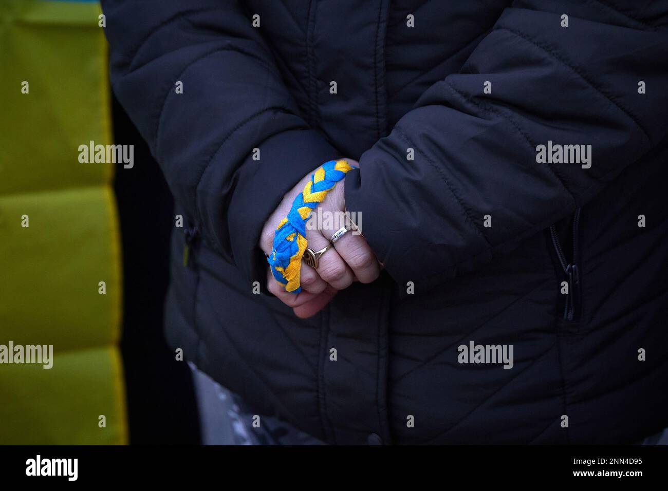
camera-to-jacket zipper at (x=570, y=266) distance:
770 mm
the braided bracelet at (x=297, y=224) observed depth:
738 mm
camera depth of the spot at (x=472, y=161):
714 mm
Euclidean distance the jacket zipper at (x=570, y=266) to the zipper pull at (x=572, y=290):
20 mm
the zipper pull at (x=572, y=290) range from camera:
774 mm
